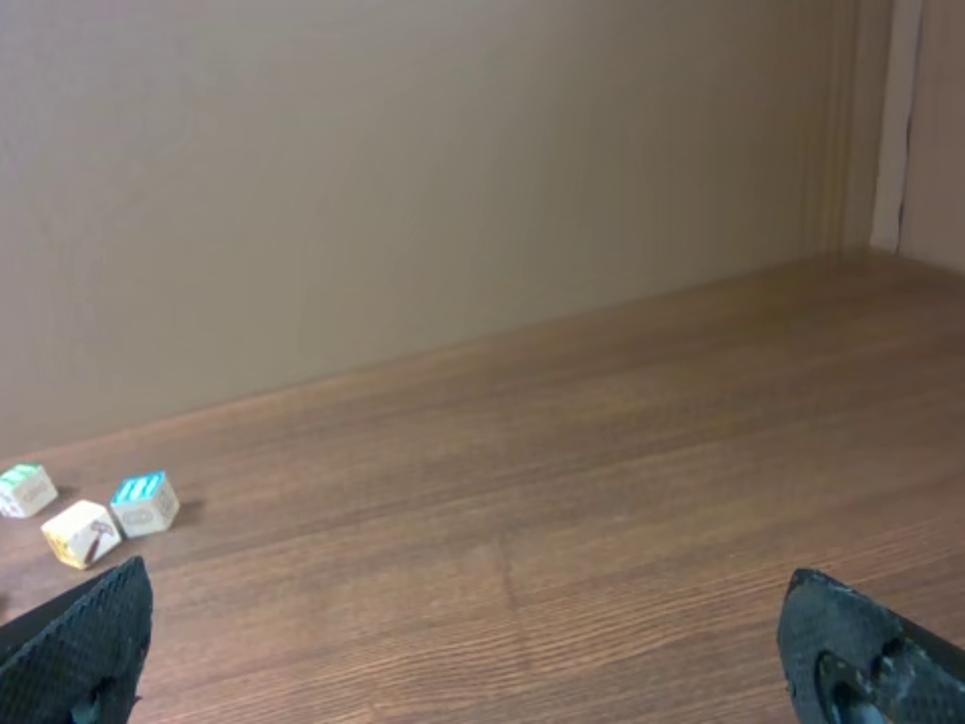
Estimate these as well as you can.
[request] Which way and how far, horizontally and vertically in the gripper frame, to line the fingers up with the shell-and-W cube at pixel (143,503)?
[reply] left by 8.7 inches, then down by 7.9 inches
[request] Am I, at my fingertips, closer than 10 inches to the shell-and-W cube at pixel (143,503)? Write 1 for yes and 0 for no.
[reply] 0
